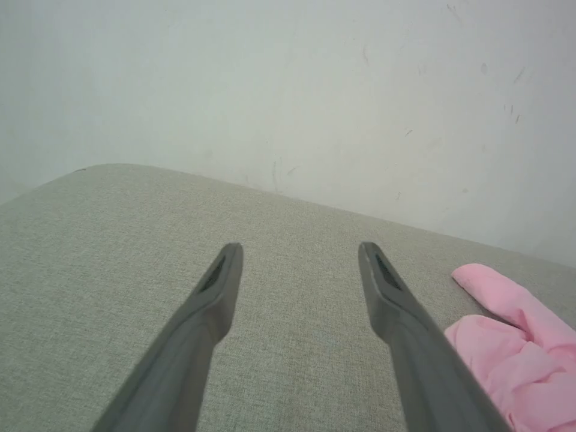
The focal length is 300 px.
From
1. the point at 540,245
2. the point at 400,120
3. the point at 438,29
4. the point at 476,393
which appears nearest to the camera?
the point at 476,393

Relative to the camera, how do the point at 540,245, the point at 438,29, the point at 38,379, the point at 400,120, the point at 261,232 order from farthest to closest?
1. the point at 540,245
2. the point at 400,120
3. the point at 438,29
4. the point at 261,232
5. the point at 38,379

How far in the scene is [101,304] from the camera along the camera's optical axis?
9.36 inches

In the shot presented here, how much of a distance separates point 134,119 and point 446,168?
631 mm

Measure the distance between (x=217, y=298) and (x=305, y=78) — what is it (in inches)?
20.46

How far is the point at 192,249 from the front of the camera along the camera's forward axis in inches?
12.11

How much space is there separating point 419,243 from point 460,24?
36.2 centimetres

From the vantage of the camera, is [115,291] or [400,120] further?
[400,120]

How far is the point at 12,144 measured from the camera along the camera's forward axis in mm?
690

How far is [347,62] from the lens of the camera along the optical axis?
1.637 ft

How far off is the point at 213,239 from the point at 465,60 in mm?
493

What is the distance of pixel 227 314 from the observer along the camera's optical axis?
0.276 feet

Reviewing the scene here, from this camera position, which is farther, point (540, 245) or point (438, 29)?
point (540, 245)

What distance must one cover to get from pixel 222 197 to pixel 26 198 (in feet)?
0.76

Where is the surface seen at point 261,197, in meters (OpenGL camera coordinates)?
(-0.039, 0.028, -0.449)

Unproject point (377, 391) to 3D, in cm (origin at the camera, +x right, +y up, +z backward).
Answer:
(6.2, -12.3, -20.6)

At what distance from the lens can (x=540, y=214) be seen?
573 millimetres

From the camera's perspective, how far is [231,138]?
0.60 meters

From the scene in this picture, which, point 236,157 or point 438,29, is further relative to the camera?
point 236,157

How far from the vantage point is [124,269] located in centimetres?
27.3

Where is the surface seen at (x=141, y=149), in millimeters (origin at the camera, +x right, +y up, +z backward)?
(-308, 140, -646)

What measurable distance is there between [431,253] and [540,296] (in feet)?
0.45

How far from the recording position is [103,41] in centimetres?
54.6
